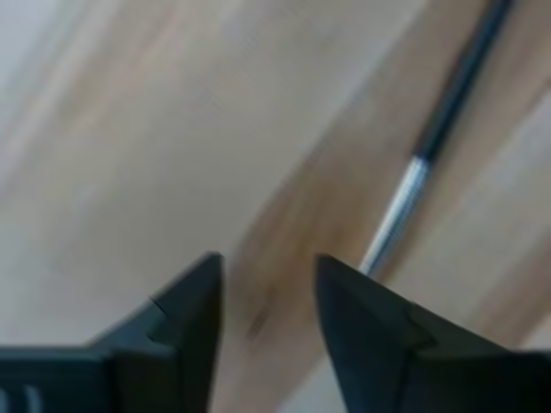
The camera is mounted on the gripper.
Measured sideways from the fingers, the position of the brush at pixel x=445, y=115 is 4.9 centimetres right.
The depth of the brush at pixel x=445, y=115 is 10.7 centimetres.
